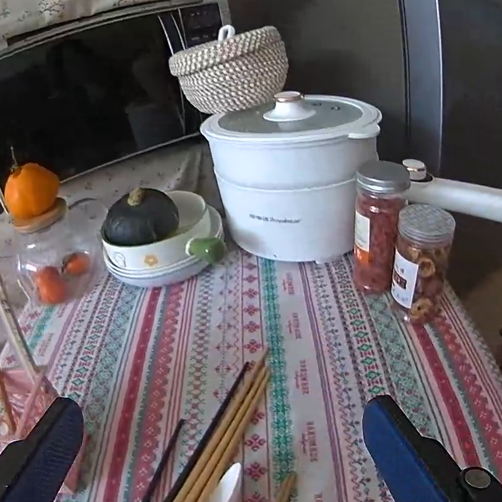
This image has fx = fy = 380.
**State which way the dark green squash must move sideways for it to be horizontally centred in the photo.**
Right.

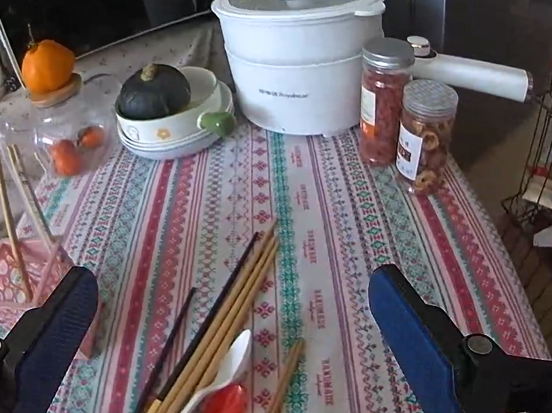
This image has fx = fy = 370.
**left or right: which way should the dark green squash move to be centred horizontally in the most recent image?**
Right.

